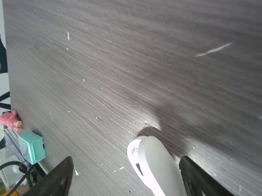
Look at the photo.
In the left-right direction, how far is the case at (154, 162) from the fingers in m? -> 0.022 meters right.
how far is the pink toy at (10, 120) off the gripper centerline, left or right in m? -> 0.337 meters left.
The teal clock at (32, 147) — how far ahead of the fingertips along the approach axis in m? -> 0.127 meters.
Give me the side offset to the teal clock at (32, 147), measured from the fingertips. I need it in m. -> 0.226 meters left.
